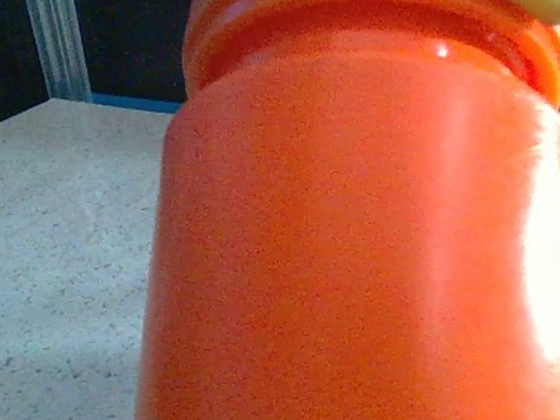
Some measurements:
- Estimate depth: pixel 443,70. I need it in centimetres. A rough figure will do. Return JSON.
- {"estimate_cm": 6}
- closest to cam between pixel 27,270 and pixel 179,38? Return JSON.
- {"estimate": "pixel 27,270"}
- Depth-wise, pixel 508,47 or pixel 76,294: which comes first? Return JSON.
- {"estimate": "pixel 508,47"}
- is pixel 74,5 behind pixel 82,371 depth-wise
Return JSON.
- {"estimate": true}
